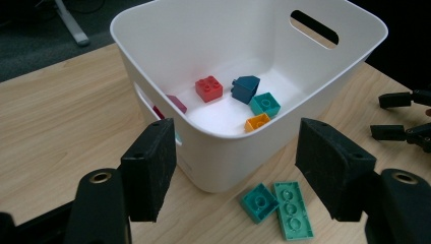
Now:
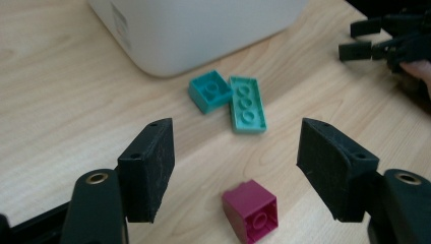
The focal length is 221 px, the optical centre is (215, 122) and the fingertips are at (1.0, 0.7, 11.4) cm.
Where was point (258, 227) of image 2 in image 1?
out of view
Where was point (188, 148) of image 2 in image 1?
out of view
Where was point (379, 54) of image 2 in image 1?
[414, 140]
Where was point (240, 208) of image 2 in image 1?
out of view
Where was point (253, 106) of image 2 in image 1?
[298, 212]
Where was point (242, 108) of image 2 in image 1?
[288, 213]
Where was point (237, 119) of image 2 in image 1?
[285, 225]
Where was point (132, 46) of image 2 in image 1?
[192, 168]
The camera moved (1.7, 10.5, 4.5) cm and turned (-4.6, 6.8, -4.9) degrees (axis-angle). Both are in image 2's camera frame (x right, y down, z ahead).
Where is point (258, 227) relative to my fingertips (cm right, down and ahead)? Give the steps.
In image 1: out of view, so can't triangulate
Depth by eye ≈ 16.2 cm
Right of the camera = (x - centre x) × depth / focal length = (258 - 215) × 16.2 / 221 = 3.2 cm
Down from the camera = (y - centre y) × depth / focal length = (227 - 122) × 16.2 / 221 = 7.7 cm
From the fingertips = (right, down, depth) - fingertips = (3.2, 7.7, 16.2) - (1.0, 0.7, 11.4) = (2.2, 7.0, 4.8) cm
Would the fingertips close on that exact spot? no
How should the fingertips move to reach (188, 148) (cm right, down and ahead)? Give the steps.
In image 1: out of view, so can't triangulate
Depth by eye ≈ 20.0 cm
Right of the camera = (x - centre x) × depth / focal length = (188 - 215) × 20.0 / 221 = -2.4 cm
Down from the camera = (y - centre y) × depth / focal length = (148 - 122) × 20.0 / 221 = 2.4 cm
From the fingertips = (right, down, depth) - fingertips = (-2.4, 2.4, 20.0) - (1.0, 0.7, 11.4) = (-3.4, 1.7, 8.6) cm
Would the fingertips close on that exact spot? no
